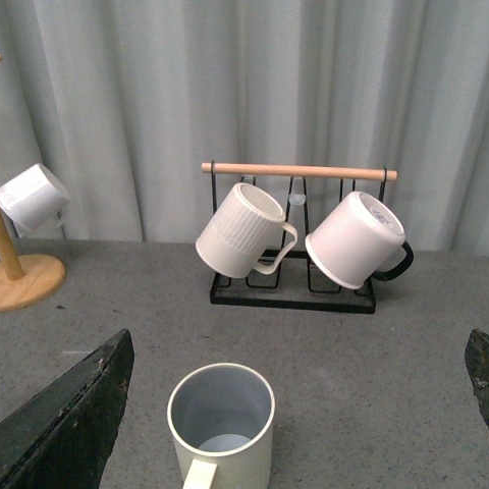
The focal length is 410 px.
- fingertip-to-cup @ [250, 218] distance: 38 centimeters
